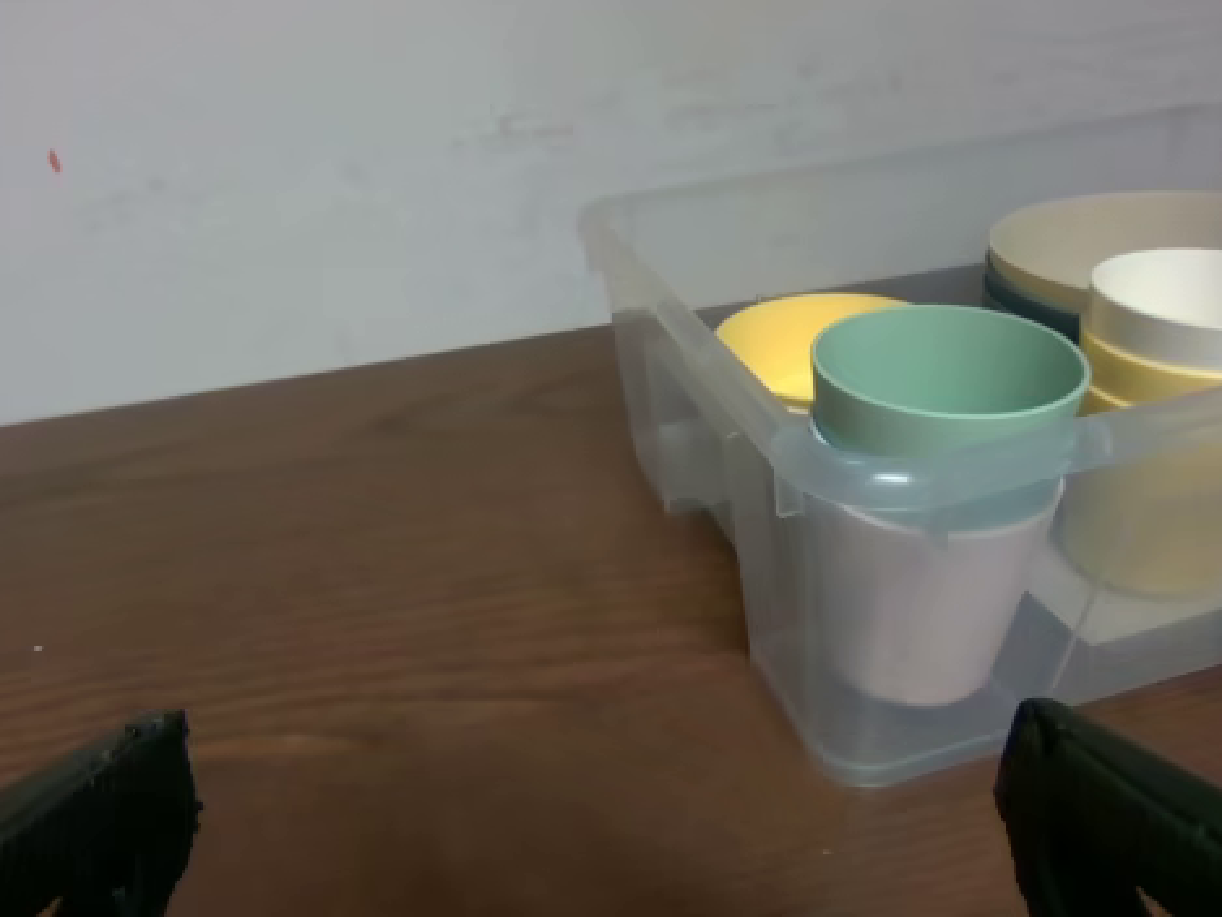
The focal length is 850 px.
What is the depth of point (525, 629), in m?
0.36
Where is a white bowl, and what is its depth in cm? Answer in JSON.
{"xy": [1056, 238], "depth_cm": 43.8}
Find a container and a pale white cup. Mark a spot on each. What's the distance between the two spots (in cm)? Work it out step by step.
Container: pixel (861, 225), depth ~ 44.7 cm
Pale white cup: pixel (918, 590), depth ~ 23.3 cm
Gap across the image ~ 16.7 cm
Depth gap = 44.7 - 23.3 = 21.4 cm
Distance = sqrt(gap across the image**2 + depth gap**2) = sqrt(16.7**2 + 21.4**2) = 27.1 cm
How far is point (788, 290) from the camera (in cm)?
45.3
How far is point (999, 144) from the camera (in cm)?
44.3
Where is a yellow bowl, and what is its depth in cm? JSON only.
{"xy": [772, 329], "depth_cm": 43.0}
